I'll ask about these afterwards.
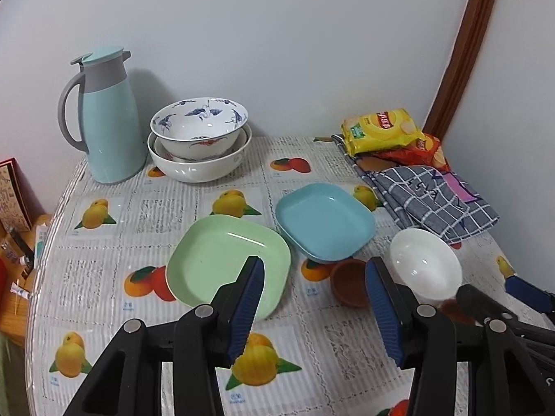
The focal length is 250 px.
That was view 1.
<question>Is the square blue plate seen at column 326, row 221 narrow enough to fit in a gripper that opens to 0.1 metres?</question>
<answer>No.</answer>
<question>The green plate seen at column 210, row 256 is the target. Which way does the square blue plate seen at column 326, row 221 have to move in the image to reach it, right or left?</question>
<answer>Left.</answer>
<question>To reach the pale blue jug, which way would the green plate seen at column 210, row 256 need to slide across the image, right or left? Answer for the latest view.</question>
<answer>Left.</answer>
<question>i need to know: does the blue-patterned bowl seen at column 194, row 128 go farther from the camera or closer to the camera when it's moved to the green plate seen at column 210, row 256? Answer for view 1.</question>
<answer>Closer.</answer>
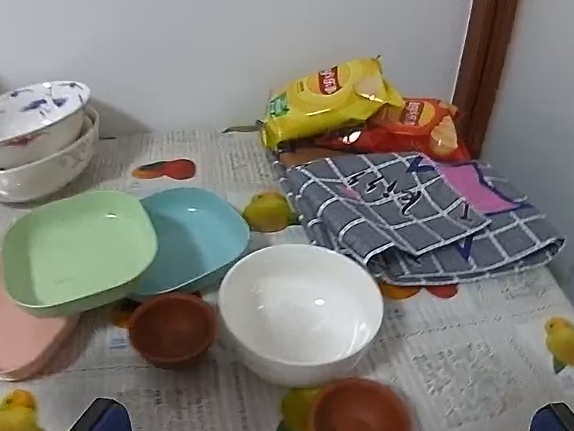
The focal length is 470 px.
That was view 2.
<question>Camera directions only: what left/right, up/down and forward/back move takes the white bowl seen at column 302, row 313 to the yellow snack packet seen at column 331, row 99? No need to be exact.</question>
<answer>Right by 0.02 metres, up by 0.25 metres, forward by 0.17 metres.</answer>
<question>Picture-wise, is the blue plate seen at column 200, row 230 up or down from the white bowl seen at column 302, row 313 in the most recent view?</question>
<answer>Up.</answer>
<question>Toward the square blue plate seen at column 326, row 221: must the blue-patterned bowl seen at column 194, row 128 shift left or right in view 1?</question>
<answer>Right.</answer>
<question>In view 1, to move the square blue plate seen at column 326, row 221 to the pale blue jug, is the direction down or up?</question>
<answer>Up.</answer>
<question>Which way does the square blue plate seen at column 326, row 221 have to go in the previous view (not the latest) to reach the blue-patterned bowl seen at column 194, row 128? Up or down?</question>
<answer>Up.</answer>
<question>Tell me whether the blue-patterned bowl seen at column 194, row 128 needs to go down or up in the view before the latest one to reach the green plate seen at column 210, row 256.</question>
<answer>Down.</answer>
